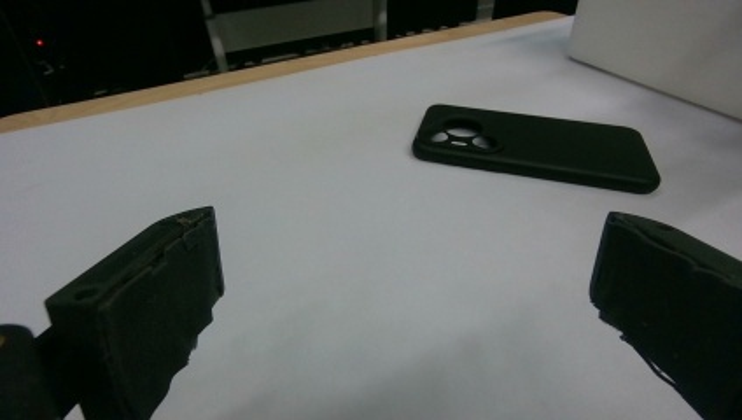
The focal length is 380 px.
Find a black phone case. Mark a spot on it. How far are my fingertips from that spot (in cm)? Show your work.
Where the fingertips would meet: at (403, 235), depth ≈ 11.4 cm
Black phone case: at (585, 153), depth ≈ 26.5 cm
Forward = object depth − fingertip depth = 26.5 − 11.4 = 15.1 cm
Right of the fingertips ≈ 14.1 cm
Down from the fingertips ≈ -4.8 cm
Distance = √(forward² + right² + down²) = √(15.1² + 14.1² + (-4.8)²) = 21.2 cm
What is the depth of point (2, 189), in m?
0.26
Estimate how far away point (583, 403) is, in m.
0.15
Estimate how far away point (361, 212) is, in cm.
23.6
